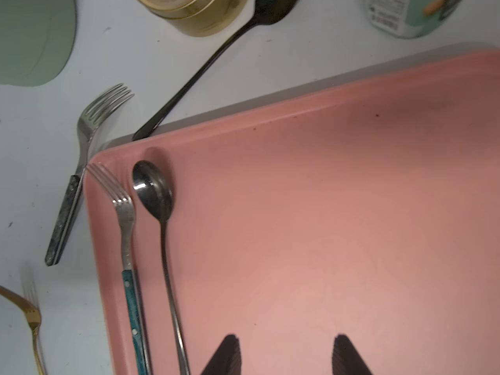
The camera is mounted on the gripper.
1. Trimming the image from the top edge downward, which of the spoon @ (274,11) or the fork @ (109,100) stays visible longer?
The fork.
2. If I push the fork @ (109,100) from its left side, will it move away from the centre or toward the centre of the photo?
Toward the centre.
3. Taking image rows numbered from the bottom, is the row of the spoon @ (274,11) minus the row of the fork @ (109,100) negative or positive?
Positive.
